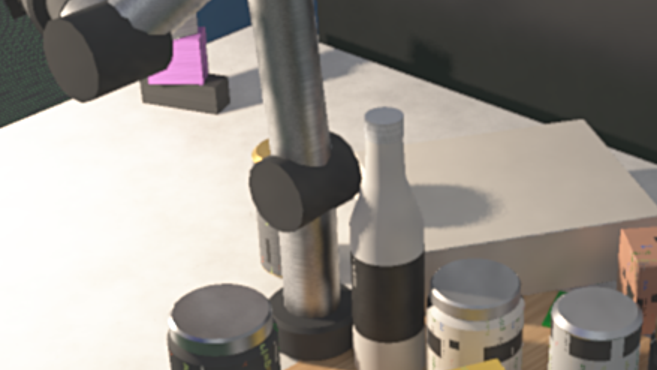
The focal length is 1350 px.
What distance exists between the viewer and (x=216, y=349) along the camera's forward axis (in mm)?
916

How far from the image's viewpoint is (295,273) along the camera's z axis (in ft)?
3.662

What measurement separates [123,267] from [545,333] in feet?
1.334

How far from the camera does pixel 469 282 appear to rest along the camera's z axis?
41.47 inches

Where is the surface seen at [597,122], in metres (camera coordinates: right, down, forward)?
(0.320, -0.075, 1.601)

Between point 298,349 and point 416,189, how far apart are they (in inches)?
8.48

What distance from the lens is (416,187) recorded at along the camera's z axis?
126.3cm

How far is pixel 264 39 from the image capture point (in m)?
1.027

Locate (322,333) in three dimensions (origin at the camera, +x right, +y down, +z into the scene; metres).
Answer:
(-0.005, 0.124, 1.122)

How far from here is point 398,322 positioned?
1.081m

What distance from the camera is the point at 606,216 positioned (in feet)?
3.948

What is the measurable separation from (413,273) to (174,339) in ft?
0.730

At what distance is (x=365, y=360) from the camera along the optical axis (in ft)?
3.638

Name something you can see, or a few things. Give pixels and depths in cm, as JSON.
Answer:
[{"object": "jar", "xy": [475, 316], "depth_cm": 102.8}, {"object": "box", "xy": [527, 202], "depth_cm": 123.0}]
